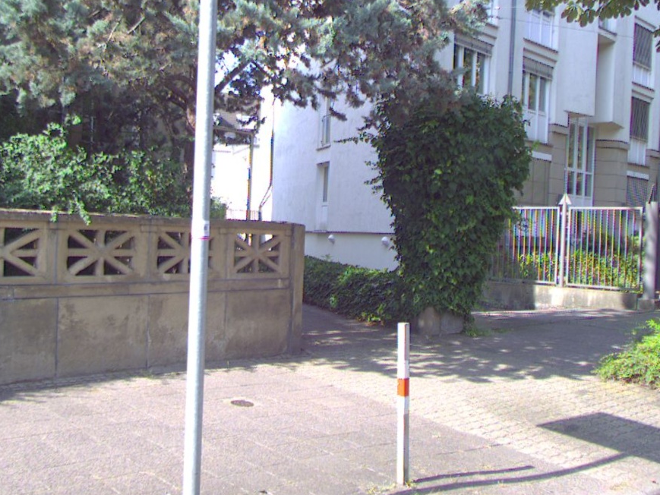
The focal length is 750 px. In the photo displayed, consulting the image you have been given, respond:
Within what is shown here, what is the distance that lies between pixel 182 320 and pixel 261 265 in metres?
1.33

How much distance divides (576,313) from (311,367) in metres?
7.82

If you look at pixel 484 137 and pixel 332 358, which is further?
pixel 484 137

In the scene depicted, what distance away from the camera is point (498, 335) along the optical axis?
1055 centimetres

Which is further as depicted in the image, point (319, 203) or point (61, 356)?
point (319, 203)

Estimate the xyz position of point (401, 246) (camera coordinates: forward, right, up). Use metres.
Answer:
(10.68, 0.97, 0.02)

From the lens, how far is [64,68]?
5.92 meters

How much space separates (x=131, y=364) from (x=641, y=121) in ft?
93.5

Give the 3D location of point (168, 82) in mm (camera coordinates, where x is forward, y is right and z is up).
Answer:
(8182, -1789, 1754)

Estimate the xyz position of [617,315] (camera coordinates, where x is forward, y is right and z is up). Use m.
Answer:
(13.92, 5.05, -1.16)

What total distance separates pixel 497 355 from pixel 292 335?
2.46 metres

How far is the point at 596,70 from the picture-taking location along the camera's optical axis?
26637mm

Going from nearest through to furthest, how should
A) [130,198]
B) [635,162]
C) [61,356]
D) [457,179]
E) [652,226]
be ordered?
[61,356] → [130,198] → [457,179] → [652,226] → [635,162]

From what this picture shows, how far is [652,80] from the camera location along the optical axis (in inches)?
1237

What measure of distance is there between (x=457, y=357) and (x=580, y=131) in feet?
69.9

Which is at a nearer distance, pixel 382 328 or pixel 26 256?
pixel 26 256

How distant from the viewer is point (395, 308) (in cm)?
1084

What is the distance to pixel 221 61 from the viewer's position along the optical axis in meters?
3.31

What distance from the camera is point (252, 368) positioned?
7285 millimetres

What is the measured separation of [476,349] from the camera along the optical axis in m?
9.32

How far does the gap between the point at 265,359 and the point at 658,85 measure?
92.4ft

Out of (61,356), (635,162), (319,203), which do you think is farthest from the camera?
(635,162)

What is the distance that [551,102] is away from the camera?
2579 cm
